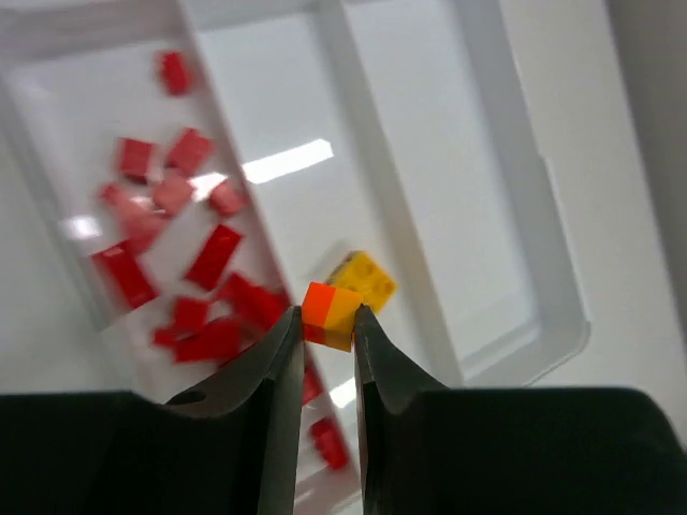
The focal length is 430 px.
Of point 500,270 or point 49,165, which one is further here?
point 500,270

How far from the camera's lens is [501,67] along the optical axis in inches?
10.70

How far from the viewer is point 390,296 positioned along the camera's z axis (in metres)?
0.244

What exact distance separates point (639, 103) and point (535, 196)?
0.680 feet

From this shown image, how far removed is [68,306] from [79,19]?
130 mm

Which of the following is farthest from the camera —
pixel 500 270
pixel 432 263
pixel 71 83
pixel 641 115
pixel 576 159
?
pixel 641 115

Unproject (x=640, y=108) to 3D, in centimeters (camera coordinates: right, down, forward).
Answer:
(27.7, -14.2, 39.3)

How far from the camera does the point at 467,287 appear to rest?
29.3 cm

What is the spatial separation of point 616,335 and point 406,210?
0.243 meters

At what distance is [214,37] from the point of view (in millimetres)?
222

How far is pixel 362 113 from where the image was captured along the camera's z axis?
254mm

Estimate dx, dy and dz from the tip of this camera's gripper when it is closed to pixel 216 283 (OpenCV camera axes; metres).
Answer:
(-0.059, -0.008, 0.063)

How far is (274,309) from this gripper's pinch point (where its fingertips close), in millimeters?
61

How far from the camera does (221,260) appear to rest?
213 millimetres

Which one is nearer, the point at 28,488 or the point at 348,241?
the point at 28,488

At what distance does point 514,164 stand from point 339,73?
135mm

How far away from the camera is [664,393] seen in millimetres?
397

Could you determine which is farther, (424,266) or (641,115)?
(641,115)

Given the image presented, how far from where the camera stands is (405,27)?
267mm

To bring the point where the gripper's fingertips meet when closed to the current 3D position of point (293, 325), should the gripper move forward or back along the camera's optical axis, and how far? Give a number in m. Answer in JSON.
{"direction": "back", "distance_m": 0.029}

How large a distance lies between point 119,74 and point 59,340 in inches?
5.24

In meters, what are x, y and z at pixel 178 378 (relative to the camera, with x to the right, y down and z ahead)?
(-0.088, 0.062, 0.222)

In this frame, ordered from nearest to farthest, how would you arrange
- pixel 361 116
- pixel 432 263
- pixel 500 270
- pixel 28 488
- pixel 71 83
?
pixel 28 488
pixel 71 83
pixel 361 116
pixel 432 263
pixel 500 270

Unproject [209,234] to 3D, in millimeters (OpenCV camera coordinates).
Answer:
(-68, -13, 214)

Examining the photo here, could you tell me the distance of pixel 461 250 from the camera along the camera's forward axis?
11.42 inches

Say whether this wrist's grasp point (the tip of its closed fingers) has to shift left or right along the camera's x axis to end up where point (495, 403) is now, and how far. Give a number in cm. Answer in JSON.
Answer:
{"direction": "right", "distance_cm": 1.7}

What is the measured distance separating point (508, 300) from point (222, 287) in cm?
20.4
